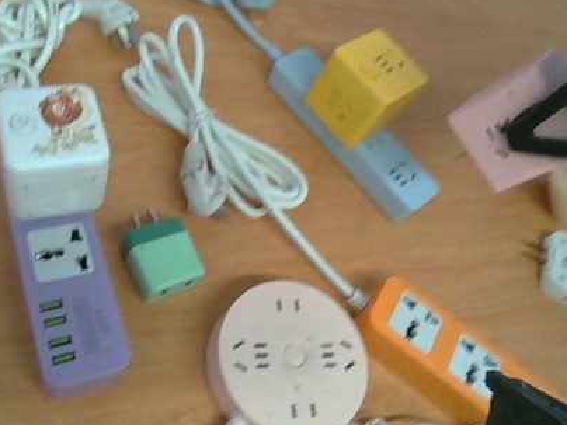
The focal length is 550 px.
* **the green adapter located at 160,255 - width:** 4.4 cm
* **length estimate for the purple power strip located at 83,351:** 10.4 cm
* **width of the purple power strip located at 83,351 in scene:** 4.9 cm
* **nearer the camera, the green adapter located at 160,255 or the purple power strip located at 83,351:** The purple power strip
